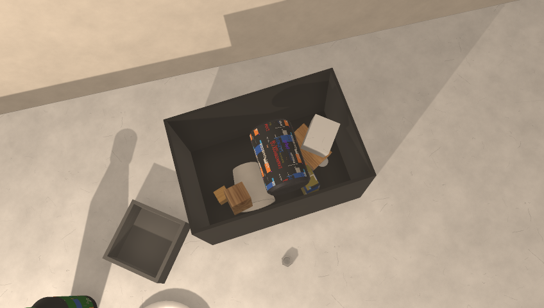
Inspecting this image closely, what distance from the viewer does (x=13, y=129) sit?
2.931ft

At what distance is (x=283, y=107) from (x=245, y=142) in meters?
0.120

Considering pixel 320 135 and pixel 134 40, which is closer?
pixel 320 135

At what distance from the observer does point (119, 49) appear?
88.3 centimetres

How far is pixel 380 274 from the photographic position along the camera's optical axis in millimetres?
764

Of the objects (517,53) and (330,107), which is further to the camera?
(517,53)

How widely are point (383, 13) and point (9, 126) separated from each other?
0.874m

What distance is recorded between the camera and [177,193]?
2.727 ft

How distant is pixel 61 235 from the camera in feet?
2.683

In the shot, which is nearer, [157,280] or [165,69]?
[157,280]

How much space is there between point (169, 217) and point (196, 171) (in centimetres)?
11.5

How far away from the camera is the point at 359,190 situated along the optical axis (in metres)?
0.734

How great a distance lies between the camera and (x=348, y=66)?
89.7 cm

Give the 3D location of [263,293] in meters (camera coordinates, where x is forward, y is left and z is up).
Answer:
(0.765, 0.016, -0.257)

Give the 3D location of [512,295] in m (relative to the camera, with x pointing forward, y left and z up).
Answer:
(0.742, -0.430, -0.253)

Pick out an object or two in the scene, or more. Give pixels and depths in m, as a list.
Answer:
- block (221, 195): 0.797 m
- can (279, 157): 0.653 m
- cup (253, 185): 0.756 m

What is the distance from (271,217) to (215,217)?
14.9 cm

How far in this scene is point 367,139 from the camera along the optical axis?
845 millimetres
